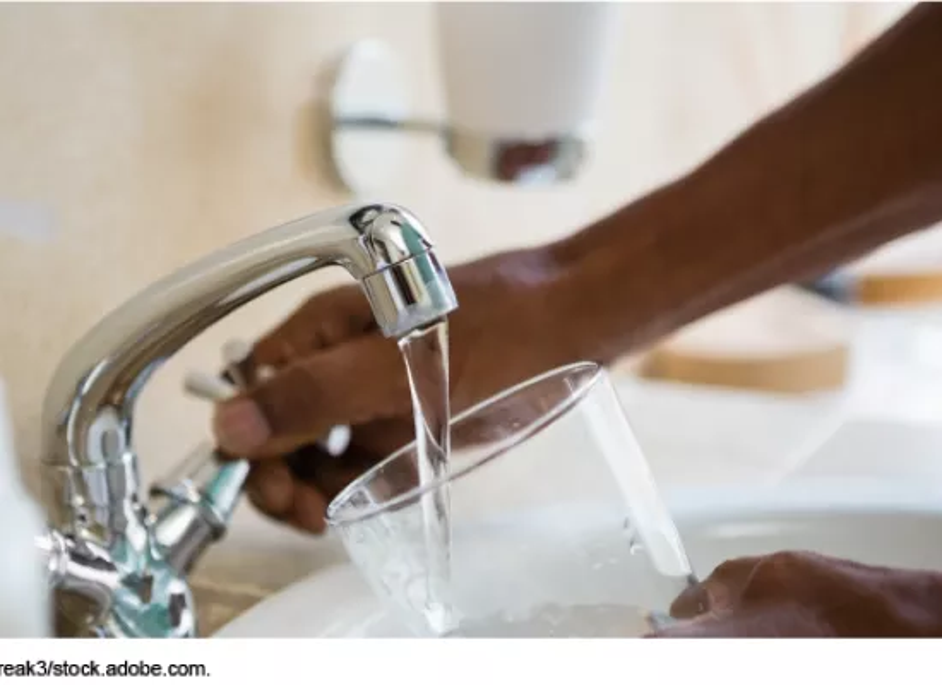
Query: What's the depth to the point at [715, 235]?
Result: approx. 58.8 centimetres
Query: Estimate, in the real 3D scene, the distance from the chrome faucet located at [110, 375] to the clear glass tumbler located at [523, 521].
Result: approx. 12.5 centimetres
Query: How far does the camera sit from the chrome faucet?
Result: approx. 46.4 centimetres
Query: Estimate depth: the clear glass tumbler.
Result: approx. 49.2 centimetres
